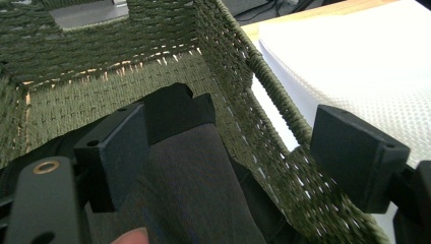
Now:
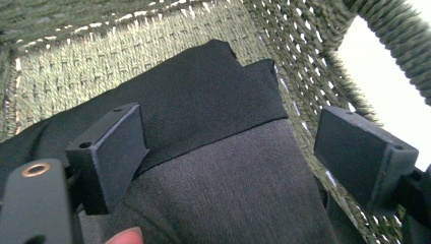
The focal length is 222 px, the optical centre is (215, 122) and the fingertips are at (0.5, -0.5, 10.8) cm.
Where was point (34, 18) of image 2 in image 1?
[47, 66]
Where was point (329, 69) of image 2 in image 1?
[248, 99]
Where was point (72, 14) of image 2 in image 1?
[75, 63]
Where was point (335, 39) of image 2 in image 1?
[247, 82]
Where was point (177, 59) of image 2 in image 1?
[153, 94]
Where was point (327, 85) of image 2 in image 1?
[249, 109]
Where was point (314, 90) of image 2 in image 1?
[245, 113]
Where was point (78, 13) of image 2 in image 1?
[80, 62]
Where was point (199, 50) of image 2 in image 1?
[167, 89]
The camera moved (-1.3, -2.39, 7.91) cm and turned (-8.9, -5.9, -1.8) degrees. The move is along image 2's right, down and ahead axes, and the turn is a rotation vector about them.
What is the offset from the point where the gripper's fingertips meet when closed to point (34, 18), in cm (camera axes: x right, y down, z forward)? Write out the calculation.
Match in image 1: (47, 66)
Lens distortion: small
Corrected for the turn = (47, 66) rotated by (8.9, 5.9, 1.8) degrees = (75, 28)
Shift in x = 75 - 34 = 41 px
Pixels from centre = 75 - 215 = -140 px
Depth = (focal length · move right - pixels from centre · move ahead) / shift = (222 · (-1.3) - (-140) · 7.91) / 41 = (-288.6 - (-1107.4)) / 41 = 818.8 / 41 = 20.0 cm
Right of the camera ≈ -16.6 cm
Down from the camera ≈ -9.4 cm
Offset = (right, down, depth) - fingertips = (-16.6, -9.4, 20.0) - (0.5, -0.5, 10.8) = (-17.1, -8.9, 9.2) cm
Would the fingertips close on that exact spot? no
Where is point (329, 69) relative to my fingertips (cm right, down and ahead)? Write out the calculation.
Match in image 1: (248, 99)
Lens distortion: small
Corrected for the turn = (248, 99) rotated by (8.9, 5.9, 1.8) degrees = (274, 64)
Shift in x = 274 - 329 = -55 px
Pixels from centre = 274 - 215 = 59 px
Depth = (focal length · move right - pixels from centre · move ahead) / shift = (222 · (-1.3) - 59 · 7.91) / (-55) = (-288.6 - 466.69) / (-55) = -755.29 / (-55) = 13.7 cm
Right of the camera = (x - centre x) · depth / focal length = (329 - 215) · 13.7 / 222 = 7.0 cm
Down from the camera = (y - centre y) · depth / focal length = (69 - 122) · 13.7 / 222 = -3.3 cm
Offset = (right, down, depth) - fingertips = (7.0, -3.3, 13.7) - (0.5, -0.5, 10.8) = (6.5, -2.8, 2.9) cm
Would the fingertips close on that exact spot? no
